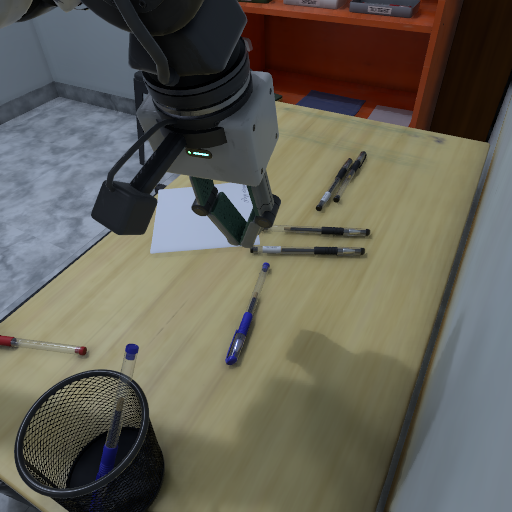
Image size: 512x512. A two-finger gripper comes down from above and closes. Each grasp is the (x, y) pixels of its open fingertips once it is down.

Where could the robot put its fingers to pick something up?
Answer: [[227, 323], [259, 329]]

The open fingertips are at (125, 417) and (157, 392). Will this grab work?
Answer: Yes

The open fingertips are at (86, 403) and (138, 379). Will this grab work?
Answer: No

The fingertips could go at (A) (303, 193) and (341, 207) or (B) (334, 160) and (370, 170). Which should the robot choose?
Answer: B

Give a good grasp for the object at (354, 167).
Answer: [[332, 174], [358, 180]]

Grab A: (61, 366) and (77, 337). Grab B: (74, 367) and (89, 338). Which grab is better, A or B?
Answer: B

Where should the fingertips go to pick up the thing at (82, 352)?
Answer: [[76, 364], [86, 341]]

